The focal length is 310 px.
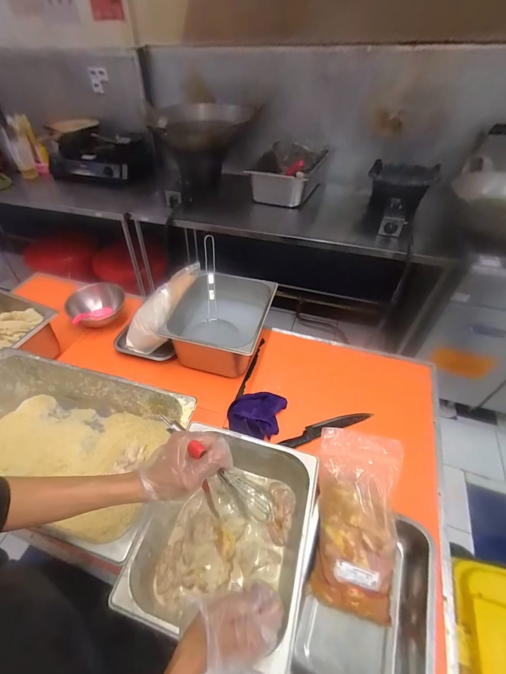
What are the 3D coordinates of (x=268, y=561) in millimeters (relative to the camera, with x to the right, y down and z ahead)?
(23, 426, 529)

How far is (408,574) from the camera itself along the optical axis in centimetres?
54.9

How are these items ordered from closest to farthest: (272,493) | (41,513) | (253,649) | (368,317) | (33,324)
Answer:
(253,649) < (41,513) < (272,493) < (33,324) < (368,317)

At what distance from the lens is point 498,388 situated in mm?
1586

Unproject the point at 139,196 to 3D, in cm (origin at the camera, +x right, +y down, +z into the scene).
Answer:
(-65.1, -75.5, 173.2)

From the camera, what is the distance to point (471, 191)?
1.578 m

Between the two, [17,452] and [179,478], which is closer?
[179,478]

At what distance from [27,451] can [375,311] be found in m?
2.083

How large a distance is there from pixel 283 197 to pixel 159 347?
111.6cm

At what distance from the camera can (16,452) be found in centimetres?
67.1

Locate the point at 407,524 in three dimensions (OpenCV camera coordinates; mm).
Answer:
(299, 378, 598)

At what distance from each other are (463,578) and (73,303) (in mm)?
1371

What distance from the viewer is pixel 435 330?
1466mm

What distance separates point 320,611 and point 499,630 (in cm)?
49.6

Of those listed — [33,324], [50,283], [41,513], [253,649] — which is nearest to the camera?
[253,649]

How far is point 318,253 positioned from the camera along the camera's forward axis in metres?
1.578

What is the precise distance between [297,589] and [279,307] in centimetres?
212.2

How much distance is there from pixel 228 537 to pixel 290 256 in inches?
56.55

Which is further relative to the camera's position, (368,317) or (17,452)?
(368,317)

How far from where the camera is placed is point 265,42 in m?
1.835

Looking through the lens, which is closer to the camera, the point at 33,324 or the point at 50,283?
the point at 33,324

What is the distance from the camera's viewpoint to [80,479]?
1.237ft

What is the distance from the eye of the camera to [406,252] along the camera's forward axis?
1407mm
